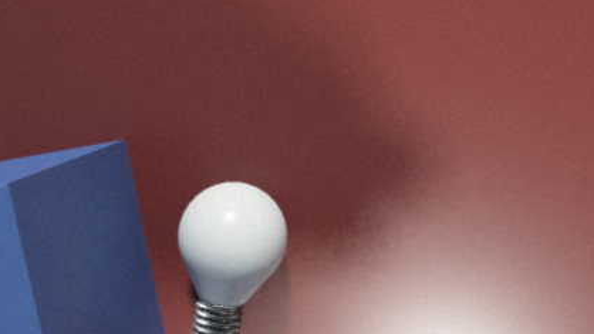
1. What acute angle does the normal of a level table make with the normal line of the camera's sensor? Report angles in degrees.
8°.
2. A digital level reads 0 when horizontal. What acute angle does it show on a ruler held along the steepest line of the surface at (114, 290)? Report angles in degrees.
90°.
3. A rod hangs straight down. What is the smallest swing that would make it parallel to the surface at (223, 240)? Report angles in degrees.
81°.
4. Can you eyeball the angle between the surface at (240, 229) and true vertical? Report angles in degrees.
65°.
